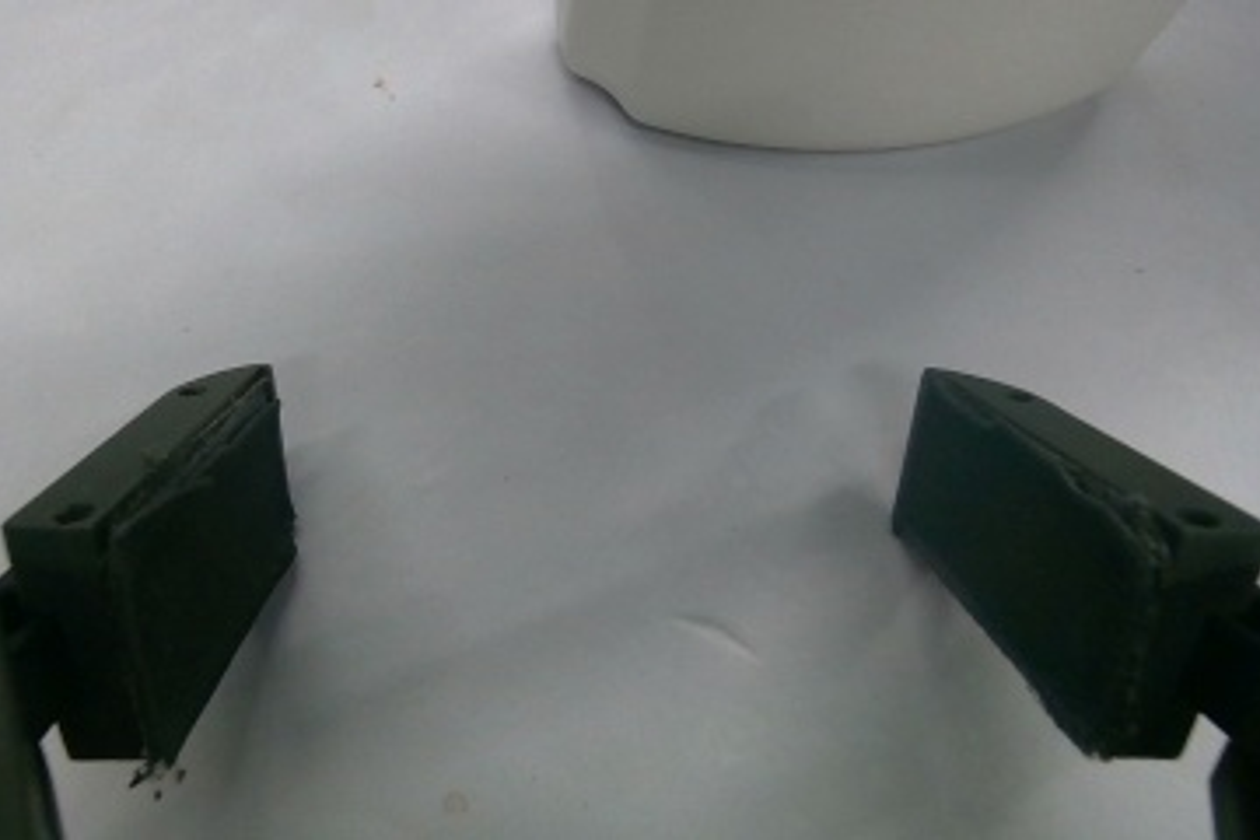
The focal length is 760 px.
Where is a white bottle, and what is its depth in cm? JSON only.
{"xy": [796, 75], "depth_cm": 11.8}
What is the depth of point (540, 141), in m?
0.130
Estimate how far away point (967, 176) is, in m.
0.128
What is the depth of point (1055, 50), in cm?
12.0
